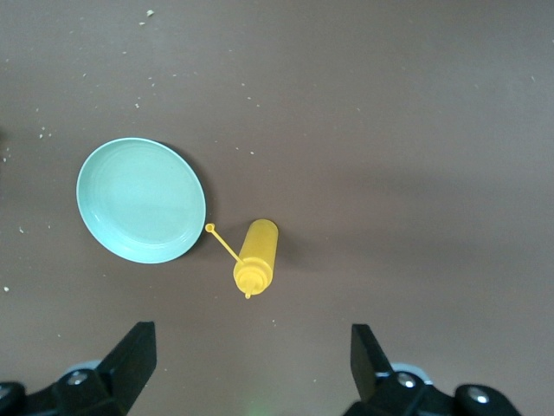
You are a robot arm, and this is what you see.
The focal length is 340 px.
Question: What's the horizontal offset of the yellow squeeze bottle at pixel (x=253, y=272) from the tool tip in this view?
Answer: About 17 mm left.

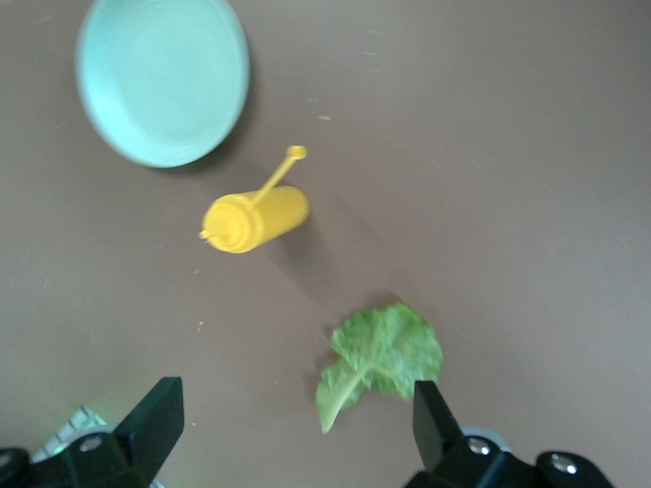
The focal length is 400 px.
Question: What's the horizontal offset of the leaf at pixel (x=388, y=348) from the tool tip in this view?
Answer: About 79 mm right.

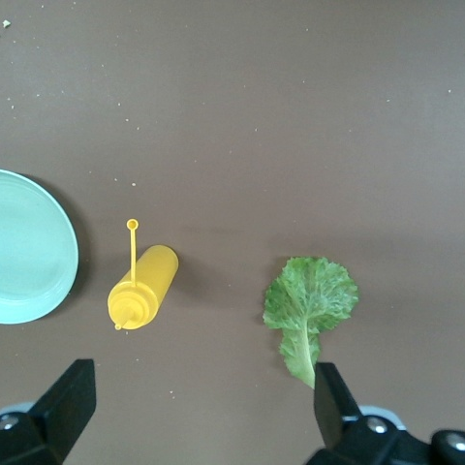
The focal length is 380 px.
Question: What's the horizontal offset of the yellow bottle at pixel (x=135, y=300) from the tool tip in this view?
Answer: About 76 mm left.

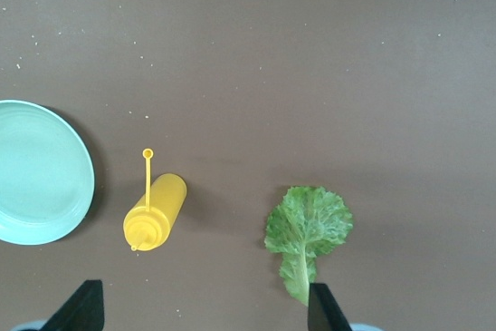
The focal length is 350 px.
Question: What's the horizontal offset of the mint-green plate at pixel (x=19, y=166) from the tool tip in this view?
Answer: About 282 mm left.

